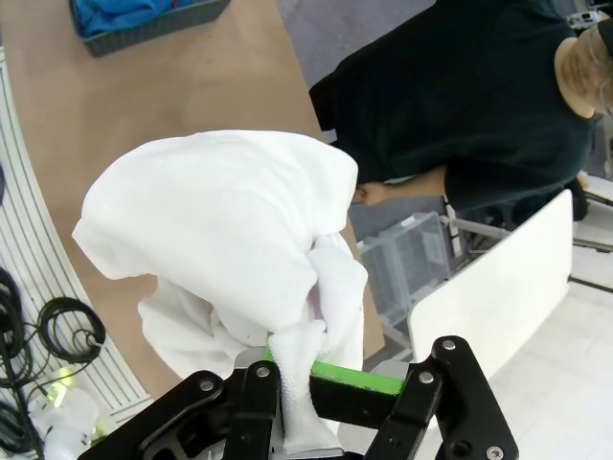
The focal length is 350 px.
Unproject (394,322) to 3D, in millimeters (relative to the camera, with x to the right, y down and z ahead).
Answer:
(503, 476, 1914)

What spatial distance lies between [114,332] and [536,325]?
66.00 inches

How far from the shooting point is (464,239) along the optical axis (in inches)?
85.42

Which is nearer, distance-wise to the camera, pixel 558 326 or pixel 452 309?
pixel 452 309

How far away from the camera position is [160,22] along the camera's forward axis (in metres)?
0.492

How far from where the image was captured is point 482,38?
1.622 feet

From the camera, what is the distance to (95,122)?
548mm

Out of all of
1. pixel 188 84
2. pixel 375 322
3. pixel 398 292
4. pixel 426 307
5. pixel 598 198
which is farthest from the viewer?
pixel 598 198

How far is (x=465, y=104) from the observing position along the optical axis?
567mm

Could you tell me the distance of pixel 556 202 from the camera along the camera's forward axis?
127.8 cm

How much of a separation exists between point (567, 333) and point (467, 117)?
79.29 inches

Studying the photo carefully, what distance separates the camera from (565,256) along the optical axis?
140.0 centimetres

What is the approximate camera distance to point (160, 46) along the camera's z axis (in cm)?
57.1

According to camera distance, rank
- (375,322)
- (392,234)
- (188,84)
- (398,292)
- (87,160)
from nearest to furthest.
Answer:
1. (87,160)
2. (188,84)
3. (375,322)
4. (392,234)
5. (398,292)

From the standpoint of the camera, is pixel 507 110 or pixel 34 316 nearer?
pixel 507 110

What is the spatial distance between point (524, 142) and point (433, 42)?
0.860 ft

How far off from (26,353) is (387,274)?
1.778 m

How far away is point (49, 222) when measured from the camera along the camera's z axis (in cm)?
64.3

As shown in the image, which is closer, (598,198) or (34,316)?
(34,316)

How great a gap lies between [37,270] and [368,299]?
0.832 meters

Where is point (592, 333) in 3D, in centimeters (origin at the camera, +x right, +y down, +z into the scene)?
(184.4, 60.3, 162.8)

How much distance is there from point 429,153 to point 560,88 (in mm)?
321

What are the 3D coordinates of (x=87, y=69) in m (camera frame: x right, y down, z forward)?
(-0.423, -0.328, 0.518)
